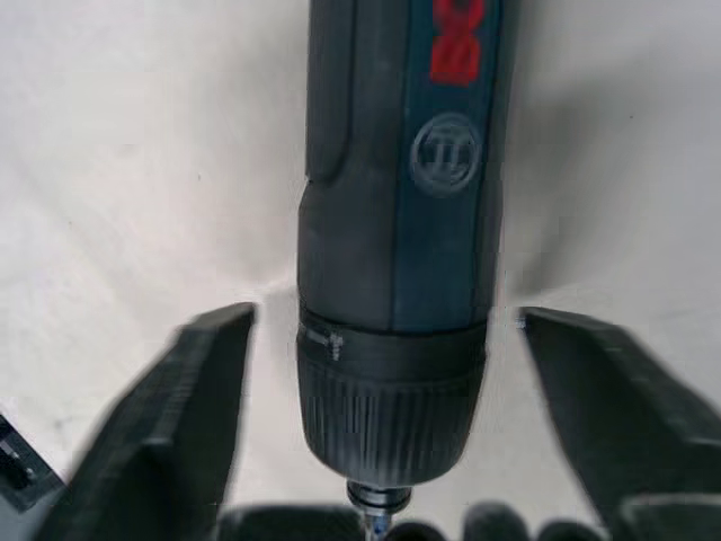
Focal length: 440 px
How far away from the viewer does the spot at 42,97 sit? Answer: Measured from the camera, the spot at 42,97 is 9.3 cm away.
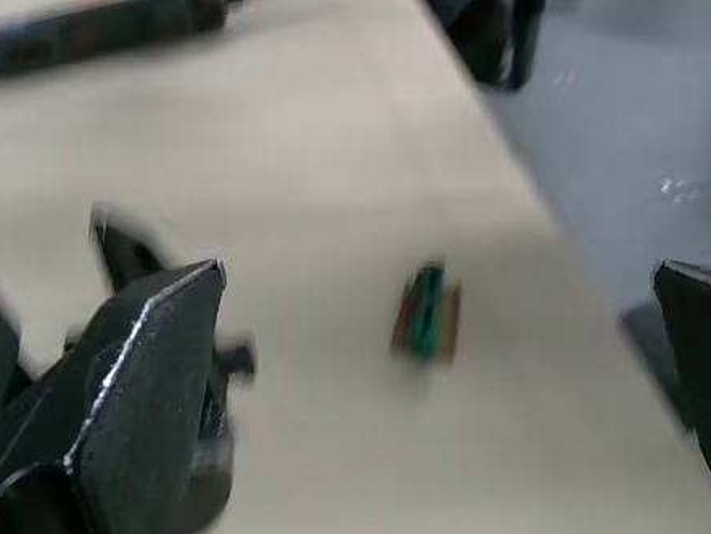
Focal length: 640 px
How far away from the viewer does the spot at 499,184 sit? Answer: Measured from the camera, the spot at 499,184 is 33.5 cm away.
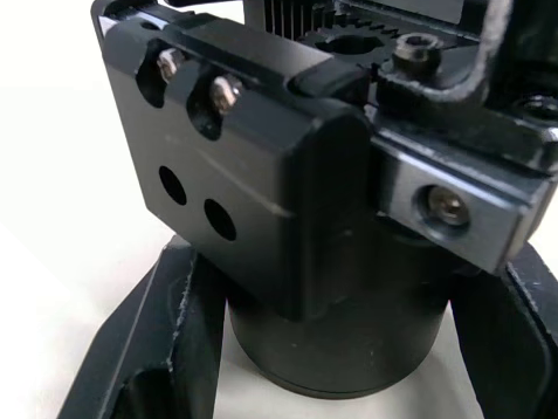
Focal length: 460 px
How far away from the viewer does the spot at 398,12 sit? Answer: Measured from the camera, the spot at 398,12 is 7.0 cm away.
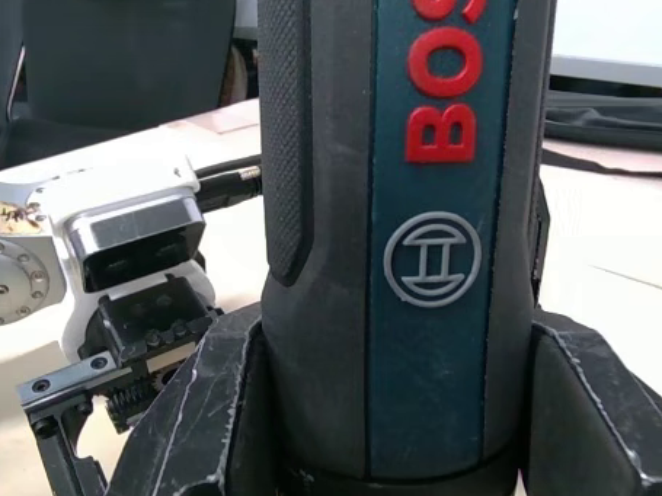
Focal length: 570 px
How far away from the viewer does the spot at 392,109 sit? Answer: Measured from the camera, the spot at 392,109 is 6.1 cm away.
